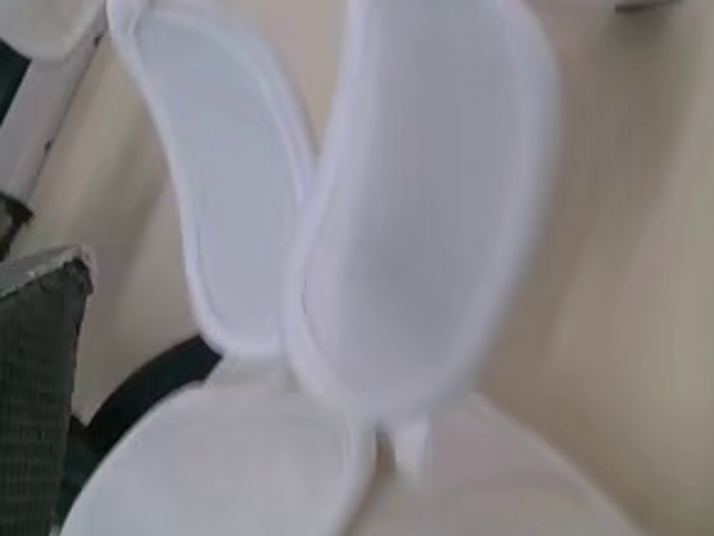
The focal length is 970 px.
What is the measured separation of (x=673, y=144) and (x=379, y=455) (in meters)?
0.09

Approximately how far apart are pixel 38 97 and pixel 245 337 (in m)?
0.24

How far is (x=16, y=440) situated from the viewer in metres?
0.08

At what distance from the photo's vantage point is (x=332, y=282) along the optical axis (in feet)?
0.56

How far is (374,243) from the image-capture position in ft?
0.55

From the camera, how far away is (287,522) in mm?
173

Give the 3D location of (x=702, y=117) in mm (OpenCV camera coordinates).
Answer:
(73, -32, 202)

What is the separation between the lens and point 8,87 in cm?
39.5

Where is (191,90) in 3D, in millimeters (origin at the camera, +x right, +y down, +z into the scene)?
(-35, -37, 199)

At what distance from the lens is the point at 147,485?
21.1 centimetres

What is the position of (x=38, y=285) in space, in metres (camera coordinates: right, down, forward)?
(-0.030, 0.002, 0.090)

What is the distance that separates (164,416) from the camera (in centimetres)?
22.3

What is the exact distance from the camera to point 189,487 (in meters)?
0.20

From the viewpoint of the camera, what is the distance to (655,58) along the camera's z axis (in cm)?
21.3

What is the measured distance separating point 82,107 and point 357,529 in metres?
0.29
